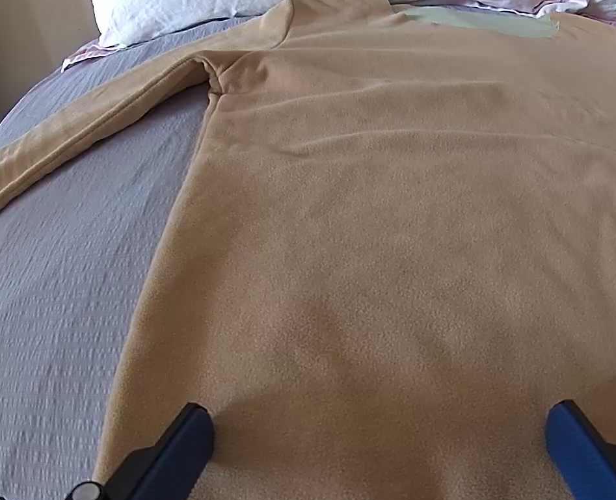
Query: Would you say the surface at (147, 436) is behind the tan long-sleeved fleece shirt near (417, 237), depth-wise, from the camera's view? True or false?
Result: false
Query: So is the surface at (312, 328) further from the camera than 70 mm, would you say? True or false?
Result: true
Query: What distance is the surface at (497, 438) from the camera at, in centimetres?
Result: The surface at (497, 438) sits about 9.6 cm away.
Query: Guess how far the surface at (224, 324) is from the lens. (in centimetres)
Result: Somewhere near 13.5 cm.
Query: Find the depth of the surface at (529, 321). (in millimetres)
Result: The camera is 119 mm from the surface at (529, 321).
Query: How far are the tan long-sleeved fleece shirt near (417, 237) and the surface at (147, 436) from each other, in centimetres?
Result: That's roughly 12.0 cm.
